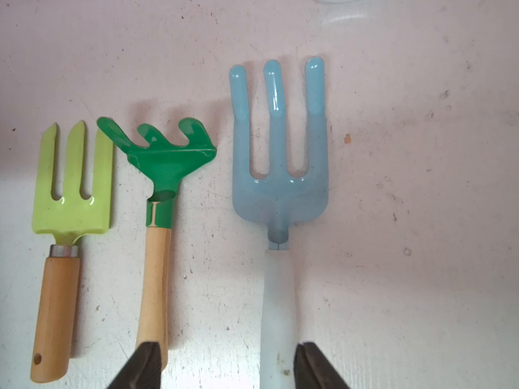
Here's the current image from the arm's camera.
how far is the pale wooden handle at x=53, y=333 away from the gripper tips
158 mm
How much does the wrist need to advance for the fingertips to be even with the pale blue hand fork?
94 mm
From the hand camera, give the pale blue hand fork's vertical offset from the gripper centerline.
up 17 mm
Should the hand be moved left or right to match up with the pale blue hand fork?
right
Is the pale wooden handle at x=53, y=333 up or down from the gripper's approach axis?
down
